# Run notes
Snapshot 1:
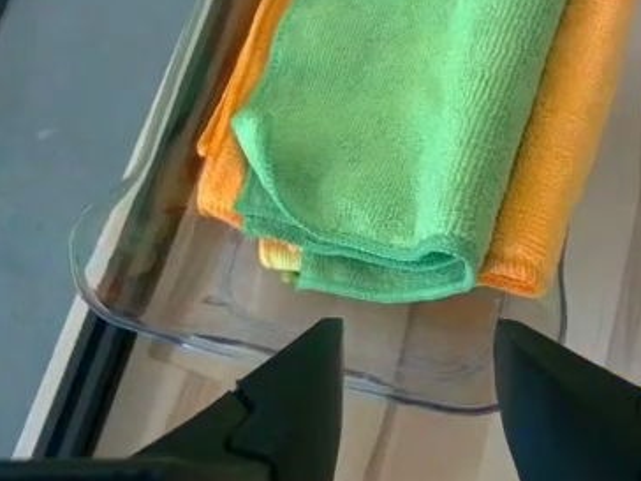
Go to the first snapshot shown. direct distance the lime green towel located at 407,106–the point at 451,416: 144 mm
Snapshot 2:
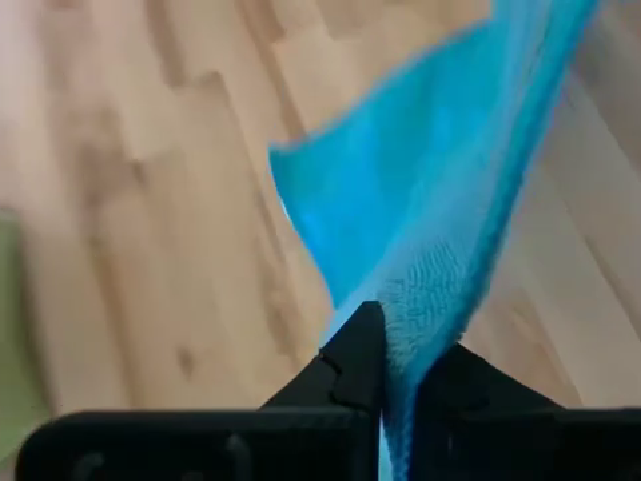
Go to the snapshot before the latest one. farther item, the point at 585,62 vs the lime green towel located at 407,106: the lime green towel located at 407,106
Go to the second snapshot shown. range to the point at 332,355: 75 mm
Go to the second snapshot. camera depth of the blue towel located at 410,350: 79 mm
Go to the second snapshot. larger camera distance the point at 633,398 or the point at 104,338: the point at 104,338
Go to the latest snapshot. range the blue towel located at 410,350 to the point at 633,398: 217 mm
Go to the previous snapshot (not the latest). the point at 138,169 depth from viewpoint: 312 mm
